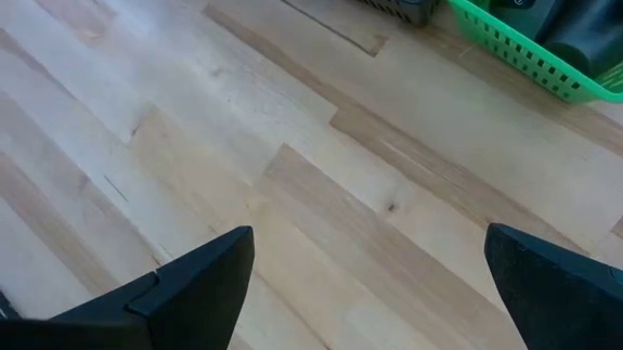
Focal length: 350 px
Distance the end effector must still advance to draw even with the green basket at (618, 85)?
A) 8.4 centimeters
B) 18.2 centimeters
A
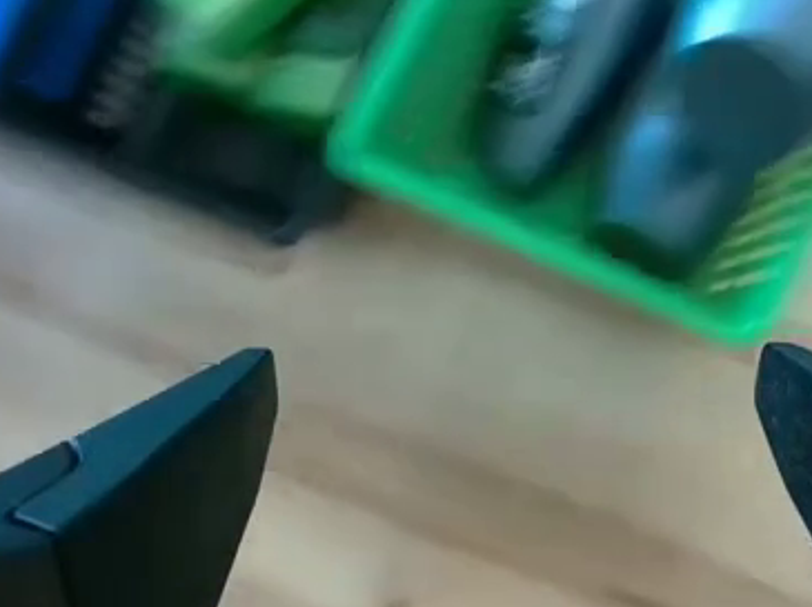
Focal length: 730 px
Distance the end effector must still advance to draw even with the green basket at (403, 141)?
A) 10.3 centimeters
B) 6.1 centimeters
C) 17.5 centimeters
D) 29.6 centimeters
A
